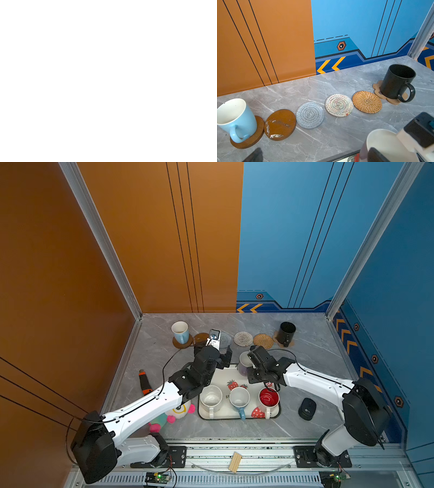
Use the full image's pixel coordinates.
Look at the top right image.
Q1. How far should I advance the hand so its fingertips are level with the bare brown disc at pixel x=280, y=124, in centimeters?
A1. approximately 23.4 cm

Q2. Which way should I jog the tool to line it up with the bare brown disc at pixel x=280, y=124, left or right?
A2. left

